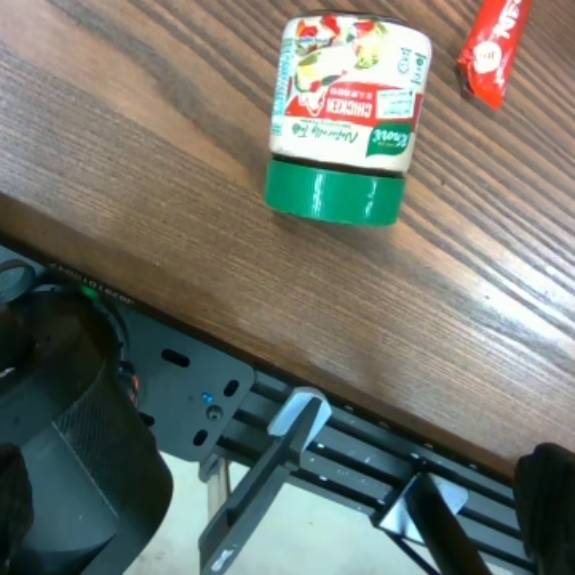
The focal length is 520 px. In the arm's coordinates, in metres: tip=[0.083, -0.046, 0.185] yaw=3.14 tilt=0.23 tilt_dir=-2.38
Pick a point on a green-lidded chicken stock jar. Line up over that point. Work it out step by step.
Green-lidded chicken stock jar: pixel (355, 58)
Spot straight below the gripper: (221, 241)
Offset right in the picture ≈ 0.053 m
Offset up in the picture ≈ 0.088 m
Picture right, in the arm's axes = (cos(yaw), sin(yaw)) = (cos(3.14), sin(3.14)) = (-1.000, 0.002)
Picture up, in the arm's axes = (-sin(yaw), cos(yaw)) = (-0.002, -1.000)
Move = offset right · picture right + offset up · picture up = 0.053 · (-1.000, 0.002) + 0.088 · (-0.002, -1.000) = (-0.053, -0.088) m
Target = tip + move = (0.083, -0.046) + (-0.053, -0.088) = (0.030, -0.134) m
Length of the move = √((-0.053)² + (-0.088)²) = 0.103 m
Lined up already (within 0.02 m)? 0.103 ≥ 0.02, so no
